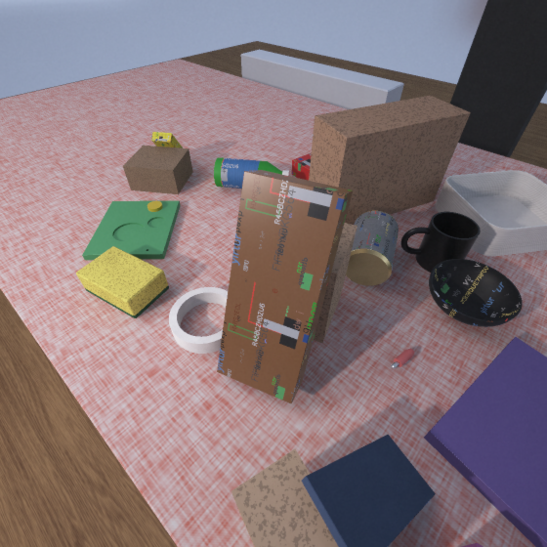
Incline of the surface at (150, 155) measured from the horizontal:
0°
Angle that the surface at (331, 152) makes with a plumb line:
0°
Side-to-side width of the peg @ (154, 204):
2.8 centimeters
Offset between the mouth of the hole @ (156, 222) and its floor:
0.4 centimeters
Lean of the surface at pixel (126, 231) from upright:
89°
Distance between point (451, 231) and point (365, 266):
18.4 centimeters
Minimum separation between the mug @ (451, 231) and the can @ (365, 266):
0.7 centimeters
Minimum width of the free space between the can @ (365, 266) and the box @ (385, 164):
3.5 centimeters
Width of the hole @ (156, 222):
3.3 centimeters
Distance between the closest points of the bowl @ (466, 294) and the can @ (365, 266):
5.3 centimeters
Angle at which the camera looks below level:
46°
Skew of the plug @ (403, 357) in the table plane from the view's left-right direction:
37°
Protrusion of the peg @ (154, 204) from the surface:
0.7 centimeters
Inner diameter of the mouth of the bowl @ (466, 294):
11.4 centimeters
